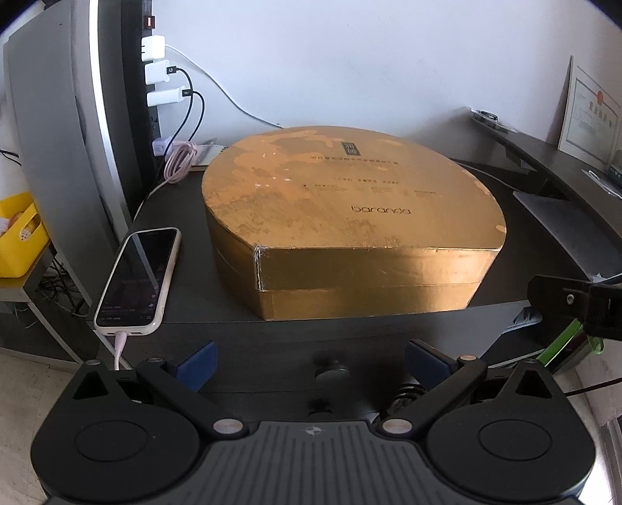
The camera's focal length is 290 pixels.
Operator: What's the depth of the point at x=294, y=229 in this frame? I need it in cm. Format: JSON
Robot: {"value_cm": 22.8}
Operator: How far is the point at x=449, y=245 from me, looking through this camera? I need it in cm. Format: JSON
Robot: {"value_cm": 23.2}
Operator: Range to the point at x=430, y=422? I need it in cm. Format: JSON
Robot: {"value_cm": 6.2}
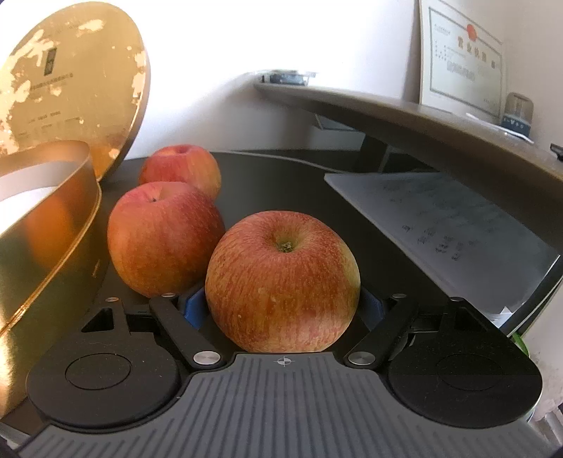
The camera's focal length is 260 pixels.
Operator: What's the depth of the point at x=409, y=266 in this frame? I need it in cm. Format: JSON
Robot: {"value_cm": 21.9}
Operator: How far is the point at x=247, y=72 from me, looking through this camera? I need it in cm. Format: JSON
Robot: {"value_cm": 40.5}
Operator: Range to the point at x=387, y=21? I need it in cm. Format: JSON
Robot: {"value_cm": 39.8}
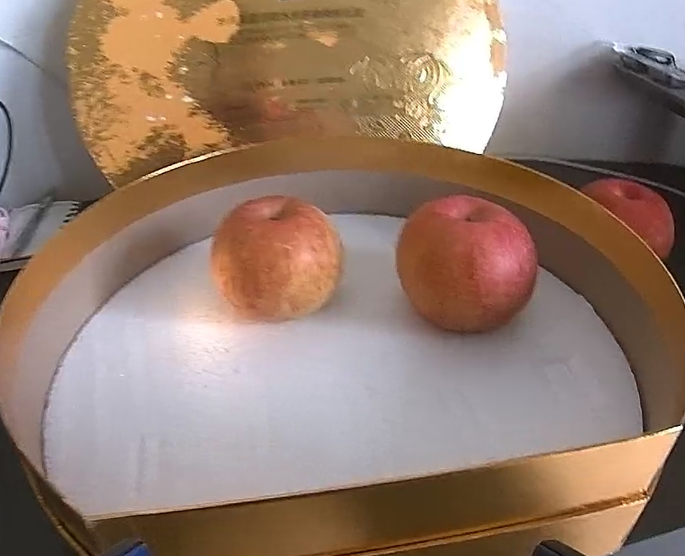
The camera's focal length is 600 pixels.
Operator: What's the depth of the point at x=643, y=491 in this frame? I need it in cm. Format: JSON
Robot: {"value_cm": 21.5}
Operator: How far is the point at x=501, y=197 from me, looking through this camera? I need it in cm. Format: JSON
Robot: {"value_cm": 42.4}
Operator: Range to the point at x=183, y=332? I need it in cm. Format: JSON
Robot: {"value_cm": 35.6}
